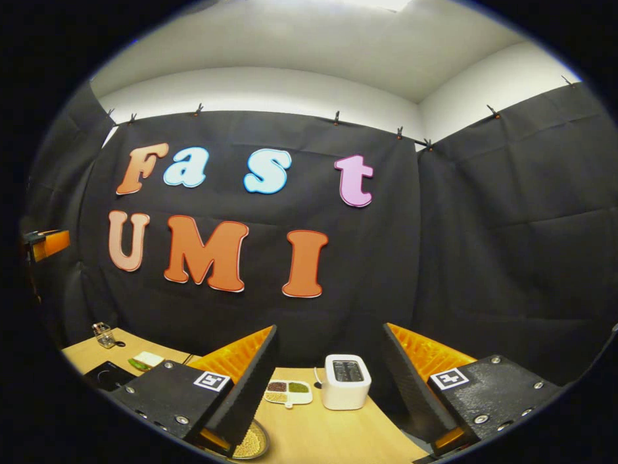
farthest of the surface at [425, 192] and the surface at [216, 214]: The surface at [425, 192]
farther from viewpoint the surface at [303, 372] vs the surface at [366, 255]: The surface at [366, 255]
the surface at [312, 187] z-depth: 0.925m
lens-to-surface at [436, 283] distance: 0.874m
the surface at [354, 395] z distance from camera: 0.380m
